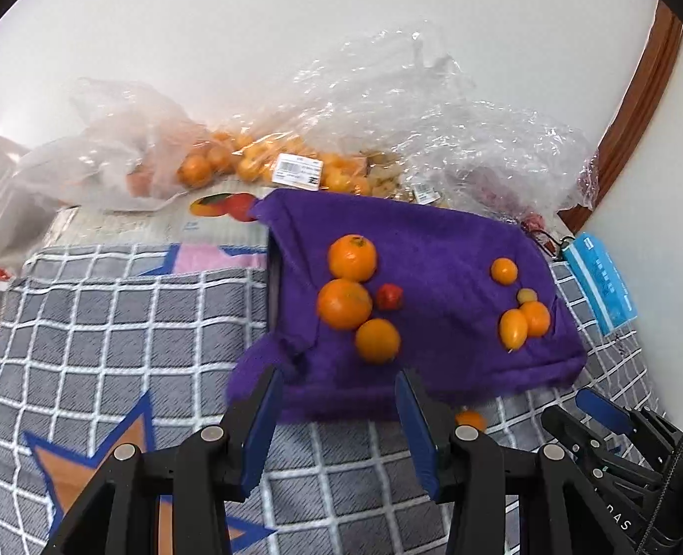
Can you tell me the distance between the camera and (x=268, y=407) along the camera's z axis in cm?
9.1

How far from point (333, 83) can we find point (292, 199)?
147 mm

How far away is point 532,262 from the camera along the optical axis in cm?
33.9

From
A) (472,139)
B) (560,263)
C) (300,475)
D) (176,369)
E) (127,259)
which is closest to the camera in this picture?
(300,475)

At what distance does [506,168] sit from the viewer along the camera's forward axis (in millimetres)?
322

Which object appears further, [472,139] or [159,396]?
[472,139]

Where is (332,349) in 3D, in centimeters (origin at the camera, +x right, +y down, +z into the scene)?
(-0.7, 5.5, 23.1)

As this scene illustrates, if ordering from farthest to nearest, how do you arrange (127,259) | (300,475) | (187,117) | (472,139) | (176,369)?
(472,139) → (187,117) → (127,259) → (176,369) → (300,475)

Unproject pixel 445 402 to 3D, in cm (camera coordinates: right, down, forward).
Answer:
(8.0, 9.4, 21.0)

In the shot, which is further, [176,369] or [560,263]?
[560,263]

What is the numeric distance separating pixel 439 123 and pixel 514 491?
37.5 cm

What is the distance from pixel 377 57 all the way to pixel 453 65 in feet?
0.496

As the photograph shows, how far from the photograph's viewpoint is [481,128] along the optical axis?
1.022 feet

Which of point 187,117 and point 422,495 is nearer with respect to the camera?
point 422,495

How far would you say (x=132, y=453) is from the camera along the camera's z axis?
0.058 meters

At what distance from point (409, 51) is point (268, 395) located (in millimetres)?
373

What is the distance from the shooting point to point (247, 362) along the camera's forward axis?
0.175 m

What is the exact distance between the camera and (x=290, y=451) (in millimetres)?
177

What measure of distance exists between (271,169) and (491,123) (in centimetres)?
26.9

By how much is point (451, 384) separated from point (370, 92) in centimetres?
32.4

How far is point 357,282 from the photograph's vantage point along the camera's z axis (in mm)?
266

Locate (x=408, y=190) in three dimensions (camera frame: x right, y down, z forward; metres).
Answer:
(0.080, -0.105, 0.353)

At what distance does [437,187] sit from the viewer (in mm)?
351
